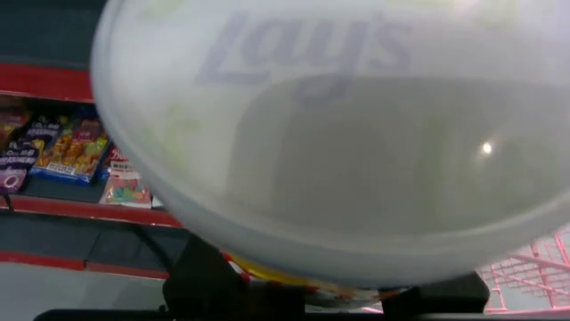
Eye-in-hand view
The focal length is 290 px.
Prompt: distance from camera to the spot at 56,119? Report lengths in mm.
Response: 845 mm

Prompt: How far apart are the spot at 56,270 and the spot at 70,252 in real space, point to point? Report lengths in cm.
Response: 10.0 cm

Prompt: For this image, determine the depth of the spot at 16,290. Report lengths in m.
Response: 1.034 m

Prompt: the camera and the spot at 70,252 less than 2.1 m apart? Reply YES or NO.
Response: YES

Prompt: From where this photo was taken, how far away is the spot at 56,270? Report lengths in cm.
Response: 106.5 cm

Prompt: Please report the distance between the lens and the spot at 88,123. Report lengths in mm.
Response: 819 mm

